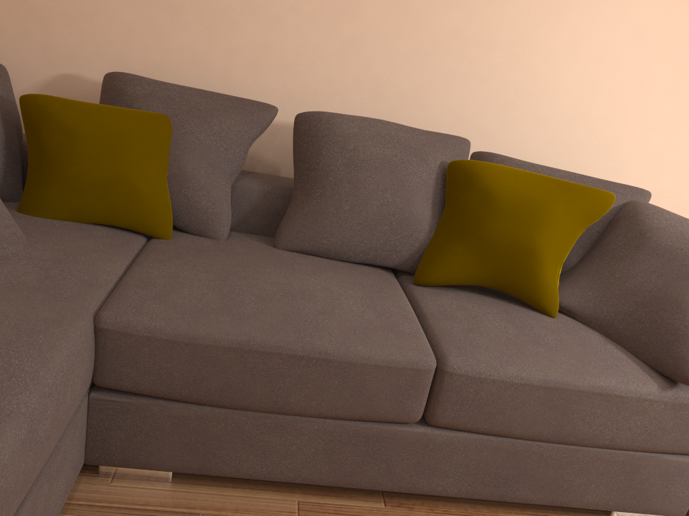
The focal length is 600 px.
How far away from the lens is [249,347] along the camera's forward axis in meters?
1.69

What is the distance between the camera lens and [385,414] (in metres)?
1.81

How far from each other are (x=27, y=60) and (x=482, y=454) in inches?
101

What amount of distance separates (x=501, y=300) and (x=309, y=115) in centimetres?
108

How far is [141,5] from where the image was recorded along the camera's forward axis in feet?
8.79

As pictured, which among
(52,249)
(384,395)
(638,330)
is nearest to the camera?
(384,395)

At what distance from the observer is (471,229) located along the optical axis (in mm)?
2267

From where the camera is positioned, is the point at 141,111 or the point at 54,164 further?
the point at 141,111

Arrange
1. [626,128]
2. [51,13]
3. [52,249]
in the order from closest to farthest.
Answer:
[52,249], [51,13], [626,128]

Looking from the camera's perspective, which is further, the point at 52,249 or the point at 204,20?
the point at 204,20

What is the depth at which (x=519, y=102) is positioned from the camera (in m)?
2.99

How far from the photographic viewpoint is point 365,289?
2144 millimetres

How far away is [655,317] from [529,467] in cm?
66

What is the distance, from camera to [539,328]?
82.0 inches

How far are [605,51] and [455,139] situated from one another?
102cm

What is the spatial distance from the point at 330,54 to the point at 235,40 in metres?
0.45

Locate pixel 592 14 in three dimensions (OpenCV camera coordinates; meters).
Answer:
(1.20, -1.18, 2.88)

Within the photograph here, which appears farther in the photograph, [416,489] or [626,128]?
[626,128]

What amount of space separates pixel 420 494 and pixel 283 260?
96cm

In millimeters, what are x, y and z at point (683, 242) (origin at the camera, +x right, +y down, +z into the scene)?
(1212, -54, 2130)

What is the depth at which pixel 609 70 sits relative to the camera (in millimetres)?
2978

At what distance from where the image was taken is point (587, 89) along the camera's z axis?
300 cm

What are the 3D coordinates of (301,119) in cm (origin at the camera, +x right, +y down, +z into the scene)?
(-18, -58, 249)
